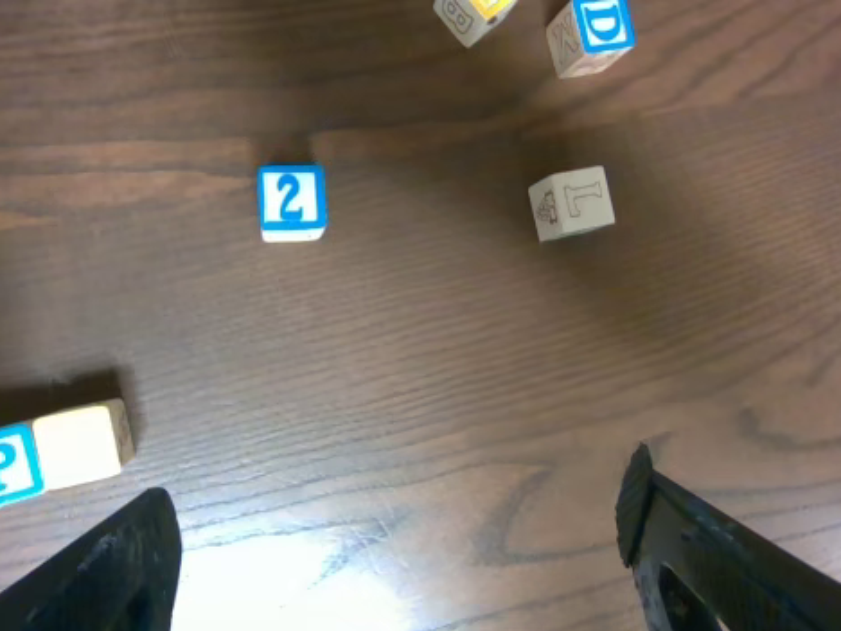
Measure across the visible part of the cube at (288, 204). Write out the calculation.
Real size ≈ 2.9 cm
Edge pixels: (259, 204), (324, 204)
Size in the image = 324 - 259 = 65 px
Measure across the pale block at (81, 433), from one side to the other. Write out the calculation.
Real size ≈ 3.1 cm
Edge pixels: (75, 408), (93, 480)
Size in the image = √((93 - 75)² + (480 - 408)²) = 74 px
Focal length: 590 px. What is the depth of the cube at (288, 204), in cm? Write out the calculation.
Distance = focal length · real size / size in the image = 590 · 2.9 / 65 = 26.3 cm
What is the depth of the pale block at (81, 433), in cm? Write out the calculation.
Distance = focal length · real size / size in the image = 590 · 3.1 / 74 = 24.7 cm
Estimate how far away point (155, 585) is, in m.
0.088
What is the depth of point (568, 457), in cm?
31.9
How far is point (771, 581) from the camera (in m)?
0.063
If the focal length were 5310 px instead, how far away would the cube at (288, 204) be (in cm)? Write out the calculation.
Distance = focal length · real size / size in the image = 5310 · 2.9 / 65 = 236.9 cm
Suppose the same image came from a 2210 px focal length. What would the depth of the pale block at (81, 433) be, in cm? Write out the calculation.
Distance = focal length · real size / size in the image = 2210 · 3.1 / 74 = 92.6 cm
